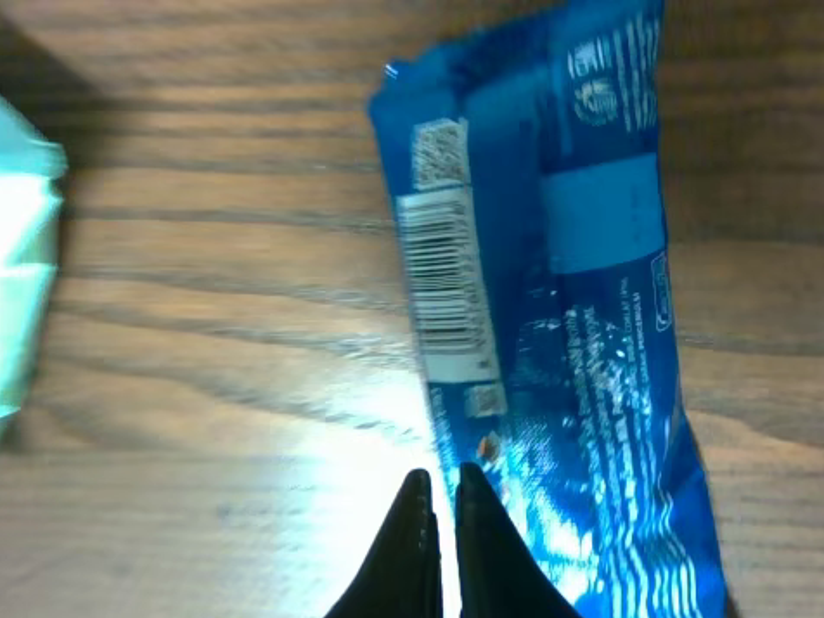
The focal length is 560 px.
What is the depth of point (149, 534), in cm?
15.6
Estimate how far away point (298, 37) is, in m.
0.128
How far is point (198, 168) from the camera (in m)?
0.137
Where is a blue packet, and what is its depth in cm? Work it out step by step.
Position in the image: (549, 312)
Endpoints: (414, 336), (672, 308)
Size in pixels = sqrt((672 - 414)**2 + (336 - 308)**2) = 260 px
True size ~ 4.9 cm
Depth = focal length * true size / size in pixels = 560 * 4.9 / 260 = 10.6 cm
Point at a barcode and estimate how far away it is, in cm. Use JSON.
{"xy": [450, 284], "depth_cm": 10.4}
